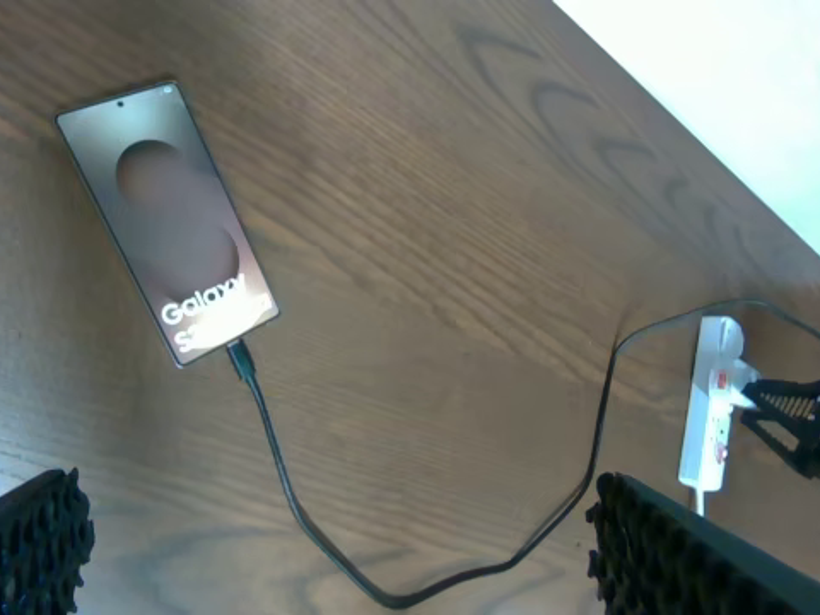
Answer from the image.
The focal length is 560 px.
How far apart are the fingertips and the phone @ [144, 161]?
A) 4.5 centimeters
B) 15.8 centimeters
C) 29.5 centimeters
D) 8.5 centimeters
C)
